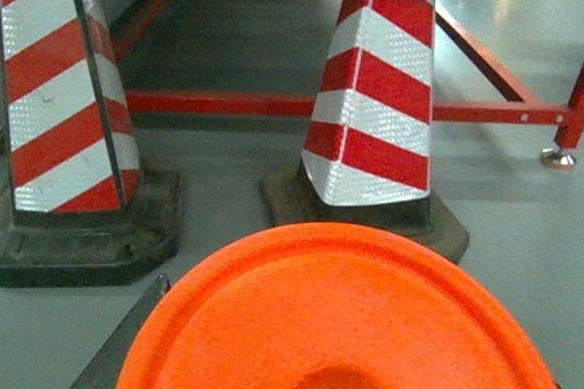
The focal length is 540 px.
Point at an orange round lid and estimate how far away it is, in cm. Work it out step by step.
Position in the image: (325, 352)
Endpoints: (129, 353), (536, 353)
Apparent span = 536 - 129 = 407 px
Actual span ≈ 5.1 cm
Depth = focal length * actual span / apparent span = 540 * 5.1 / 407 = 6.8 cm
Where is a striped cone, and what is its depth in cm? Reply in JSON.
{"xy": [84, 215], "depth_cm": 94.2}
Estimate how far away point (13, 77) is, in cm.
83.1
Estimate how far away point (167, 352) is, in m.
0.065
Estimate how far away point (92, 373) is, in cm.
7.1
